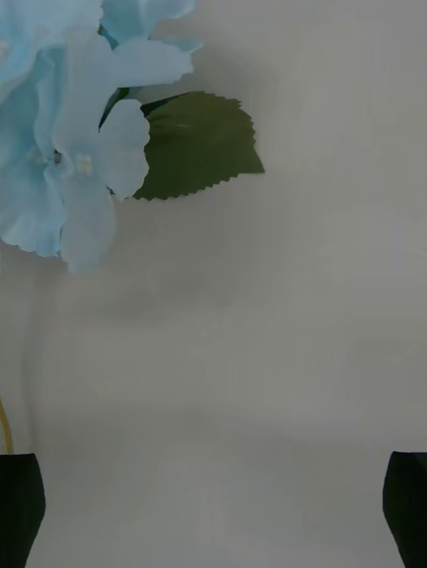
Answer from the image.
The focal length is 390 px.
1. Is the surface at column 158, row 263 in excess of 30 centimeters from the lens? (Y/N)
N.
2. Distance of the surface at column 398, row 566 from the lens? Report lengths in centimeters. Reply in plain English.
The camera sees the surface at column 398, row 566 at a depth of 24.2 centimeters.
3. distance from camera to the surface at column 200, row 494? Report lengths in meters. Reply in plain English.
The surface at column 200, row 494 is at a depth of 0.229 meters.
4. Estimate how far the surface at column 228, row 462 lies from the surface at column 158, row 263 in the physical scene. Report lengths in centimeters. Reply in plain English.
A string stretched from the surface at column 158, row 263 to the surface at column 228, row 462 would measure 12.2 centimeters.
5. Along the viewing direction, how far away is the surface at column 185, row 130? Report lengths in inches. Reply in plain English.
The camera is separated from the surface at column 185, row 130 by 6.8 inches.
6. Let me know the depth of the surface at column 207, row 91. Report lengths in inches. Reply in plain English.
The distance between the lens and the surface at column 207, row 91 is 6.8 inches.
